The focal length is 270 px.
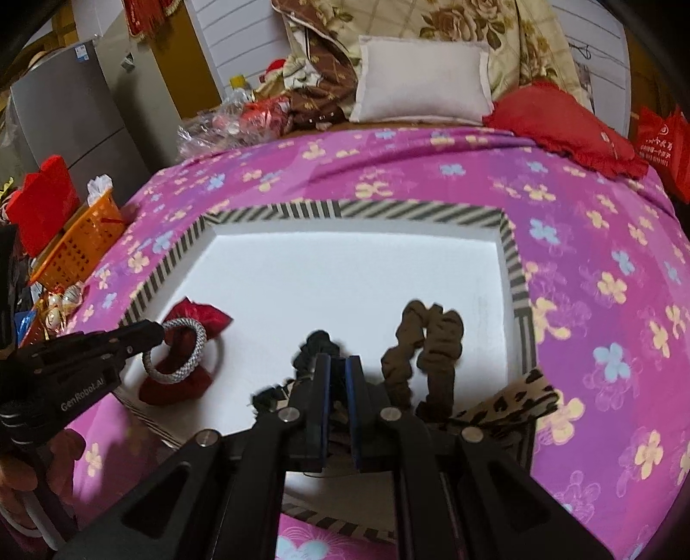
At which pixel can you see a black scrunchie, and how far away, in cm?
(313, 345), 16.2 cm

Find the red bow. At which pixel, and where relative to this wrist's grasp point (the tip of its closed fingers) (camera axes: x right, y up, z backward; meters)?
(196, 317), offset (-0.115, 0.017, -0.071)

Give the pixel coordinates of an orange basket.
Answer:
[82, 241]

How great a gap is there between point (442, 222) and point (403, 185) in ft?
0.367

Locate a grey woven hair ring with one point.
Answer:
(192, 366)

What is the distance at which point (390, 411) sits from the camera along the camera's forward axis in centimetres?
7.8

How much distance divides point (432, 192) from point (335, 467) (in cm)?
27.7

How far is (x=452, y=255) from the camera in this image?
196mm

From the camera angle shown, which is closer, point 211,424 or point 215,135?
point 211,424

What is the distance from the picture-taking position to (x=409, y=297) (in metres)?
0.182

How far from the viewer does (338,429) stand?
113mm

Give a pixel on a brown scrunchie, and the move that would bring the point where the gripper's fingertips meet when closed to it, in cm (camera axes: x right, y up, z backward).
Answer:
(431, 345), offset (5.1, 1.0, -0.1)

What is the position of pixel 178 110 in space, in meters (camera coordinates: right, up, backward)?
(-0.815, 0.976, -0.958)

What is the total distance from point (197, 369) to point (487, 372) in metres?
0.197

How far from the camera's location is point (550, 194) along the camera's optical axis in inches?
8.86

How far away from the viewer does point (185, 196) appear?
18.73 inches

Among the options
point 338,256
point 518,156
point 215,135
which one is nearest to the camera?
point 338,256

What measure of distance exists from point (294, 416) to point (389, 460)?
33 millimetres

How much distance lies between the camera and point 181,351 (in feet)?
0.599

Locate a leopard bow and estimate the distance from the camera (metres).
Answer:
(518, 396), 0.088 metres

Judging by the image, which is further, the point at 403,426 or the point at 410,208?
the point at 410,208

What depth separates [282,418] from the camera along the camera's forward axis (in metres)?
0.075

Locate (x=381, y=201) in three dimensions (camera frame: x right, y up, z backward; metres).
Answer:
(0.040, 0.078, -0.208)
